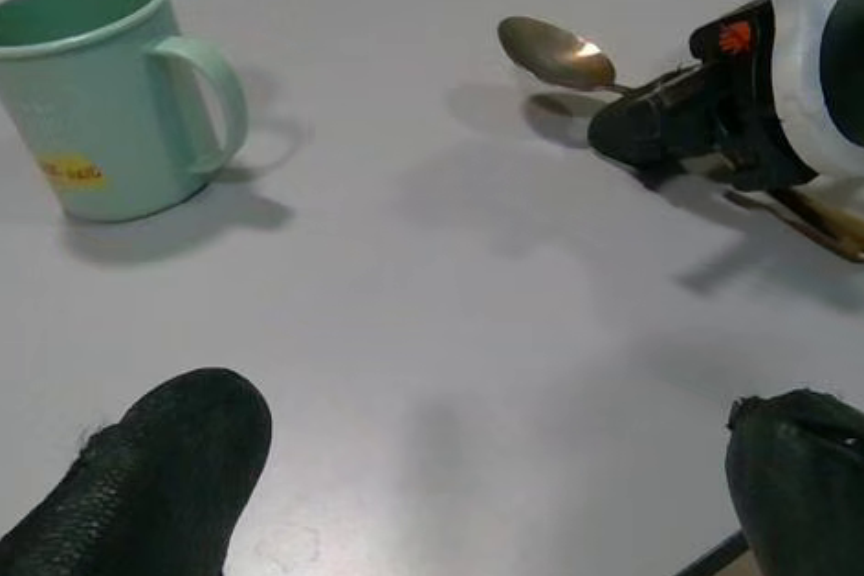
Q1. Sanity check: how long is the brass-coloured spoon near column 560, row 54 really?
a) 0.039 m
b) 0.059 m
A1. b)

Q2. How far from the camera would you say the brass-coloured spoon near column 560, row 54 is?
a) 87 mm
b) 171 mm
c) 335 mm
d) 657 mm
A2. c)

